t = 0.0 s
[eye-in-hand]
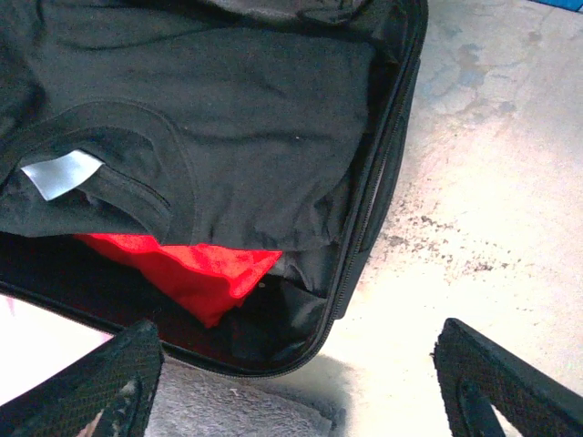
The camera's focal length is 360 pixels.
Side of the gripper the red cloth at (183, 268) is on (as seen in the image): left
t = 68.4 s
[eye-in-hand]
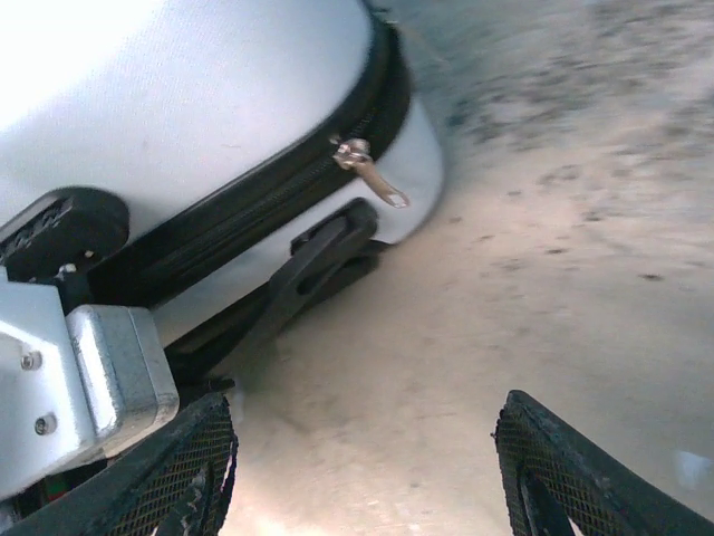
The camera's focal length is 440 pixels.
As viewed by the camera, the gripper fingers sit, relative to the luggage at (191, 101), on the right.
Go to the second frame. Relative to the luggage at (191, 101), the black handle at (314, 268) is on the right in the image.
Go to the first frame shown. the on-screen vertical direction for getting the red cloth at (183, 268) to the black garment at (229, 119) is up
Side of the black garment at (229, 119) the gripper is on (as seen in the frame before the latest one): right
